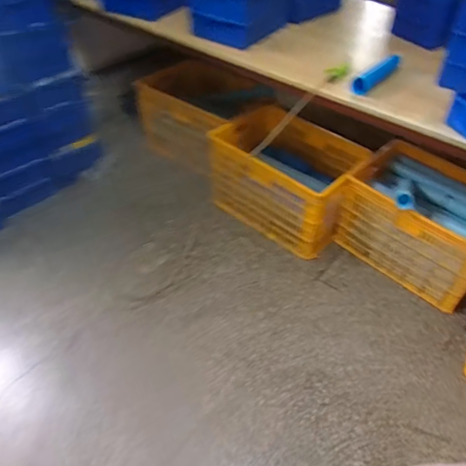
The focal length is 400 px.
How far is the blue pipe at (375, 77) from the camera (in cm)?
144.3
